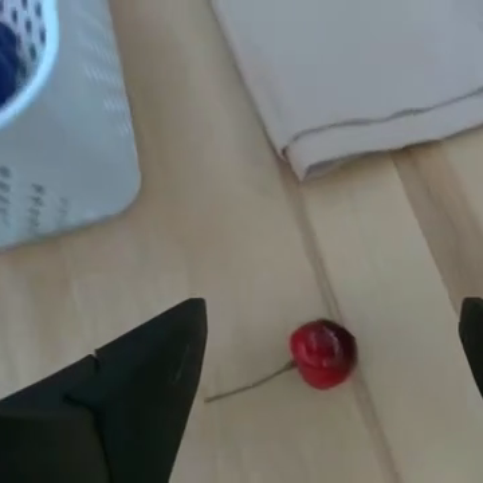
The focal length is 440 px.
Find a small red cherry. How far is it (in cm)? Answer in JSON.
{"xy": [324, 352], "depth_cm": 14.9}
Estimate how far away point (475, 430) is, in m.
0.154
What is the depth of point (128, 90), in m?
0.185
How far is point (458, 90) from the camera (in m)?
0.182
